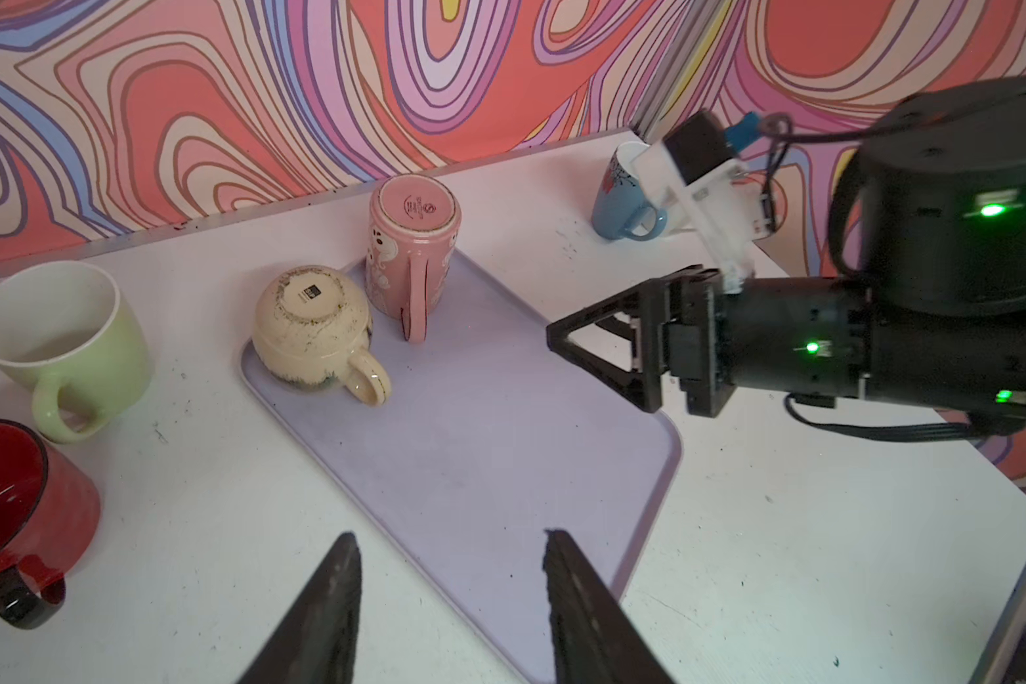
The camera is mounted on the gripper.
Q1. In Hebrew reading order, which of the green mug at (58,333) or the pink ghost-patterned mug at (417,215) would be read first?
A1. the pink ghost-patterned mug

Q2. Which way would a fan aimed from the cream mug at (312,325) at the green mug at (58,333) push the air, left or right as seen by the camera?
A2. left

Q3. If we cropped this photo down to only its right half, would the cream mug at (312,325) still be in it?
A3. no

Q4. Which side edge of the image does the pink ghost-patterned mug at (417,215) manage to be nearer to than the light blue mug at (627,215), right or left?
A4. left

